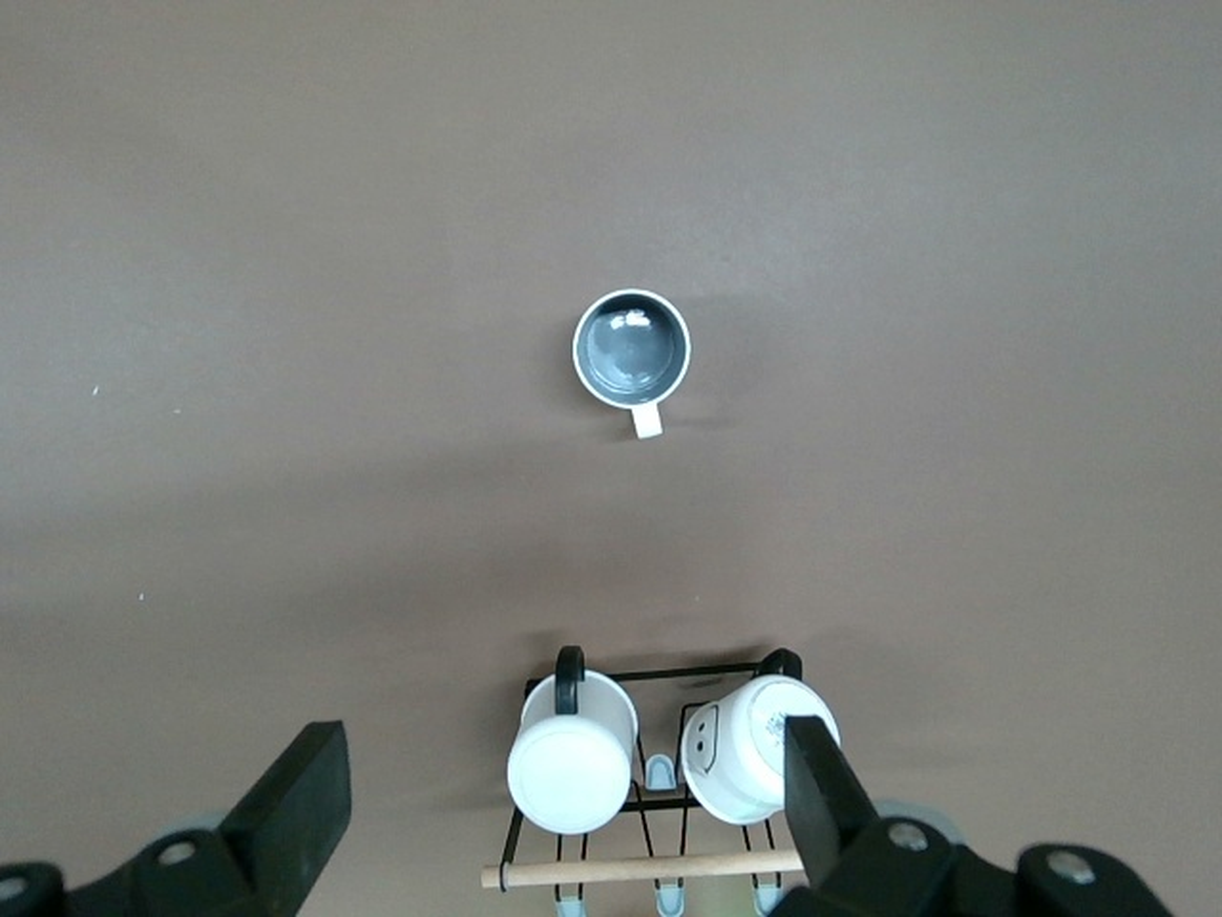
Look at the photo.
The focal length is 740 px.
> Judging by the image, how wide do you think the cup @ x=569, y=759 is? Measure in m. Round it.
~0.08 m
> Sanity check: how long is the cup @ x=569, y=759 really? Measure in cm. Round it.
~12 cm
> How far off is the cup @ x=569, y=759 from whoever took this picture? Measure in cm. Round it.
~50 cm
